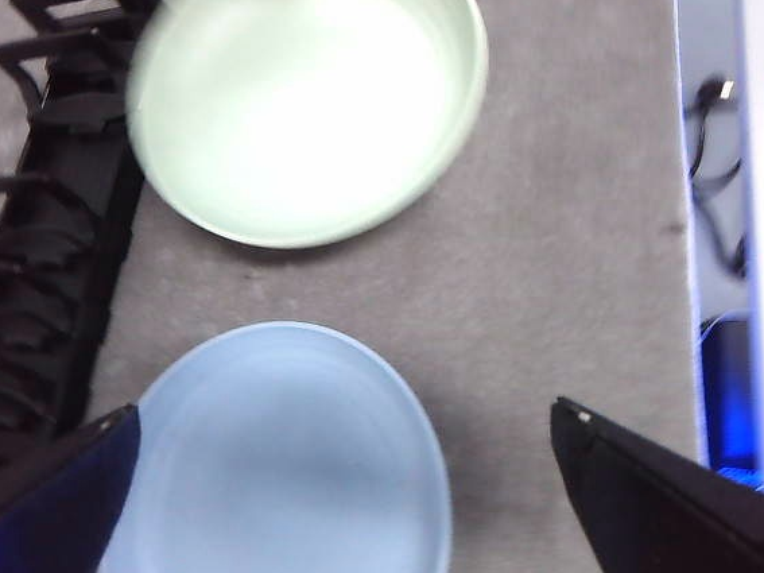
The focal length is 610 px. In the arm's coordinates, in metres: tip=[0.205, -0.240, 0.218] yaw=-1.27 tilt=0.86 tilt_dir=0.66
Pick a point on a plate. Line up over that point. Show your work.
Plate: at (302, 101)
Where the gripper would land: (512, 521)
Offset right in the image: about -0.108 m
Offset up in the image: about 0.281 m
Image right, in the arm's axes = (cos(yaw), sin(yaw)) = (cos(-1.27), sin(-1.27)) = (0.296, -0.955)
Image up, in the arm's axes = (-sin(yaw), cos(yaw)) = (0.955, 0.296)
Move = offset right * image right + offset up * image up = -0.108 * (0.296, -0.955) + 0.281 * (0.955, 0.296) = (0.236, 0.186) m
New position = tip + move = (0.205, -0.240) + (0.236, 0.186) = (0.441, -0.054) m
Distance to move = sqrt(0.236^2 + 0.186^2) = 0.300 m
Lined up before moving (within 0.02 m)? 0.300 >= 0.02, so no
